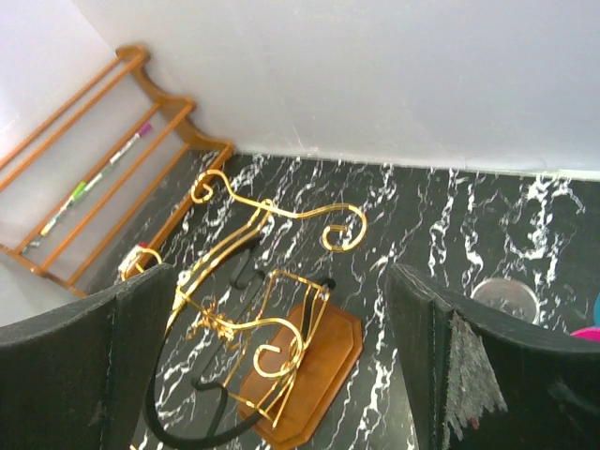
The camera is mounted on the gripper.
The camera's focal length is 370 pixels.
Camera distance of the point at (277, 417)? Use millimetres. A rough figure will do.
518
Which is nearest the camera out of the point at (346, 295) and the point at (166, 53)?
point at (346, 295)
Which is nearer in depth, the point at (381, 215) or the point at (479, 384)?
point at (479, 384)
how about the point at (426, 40), is it farther than 410 mm from the camera
(yes/no)
Yes
Compute the norm of the vector from the point at (381, 215) to the point at (204, 33). Use millimetres. A rough figure will do.
478
depth of the point at (204, 33)
Use millimetres. A rough figure will do.
696
